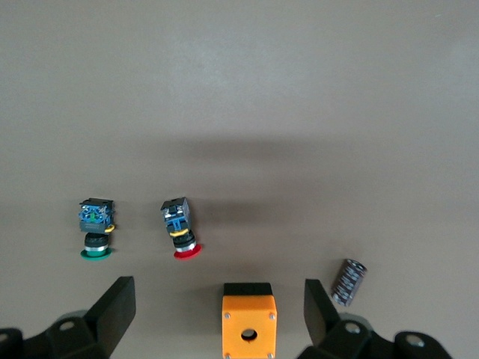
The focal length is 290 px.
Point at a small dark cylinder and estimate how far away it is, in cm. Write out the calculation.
Position in the image: (348, 281)
Edge pixels: (337, 302), (357, 261)
Apparent span = sqrt((357 - 337)**2 + (302 - 261)**2) = 46 px
Real span ~ 6.7 cm
Distance from the camera = focal length * real span / apparent span = 290 * 6.7 / 46 = 42.2 cm
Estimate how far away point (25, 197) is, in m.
0.391
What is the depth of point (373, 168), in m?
0.394
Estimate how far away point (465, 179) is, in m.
0.401
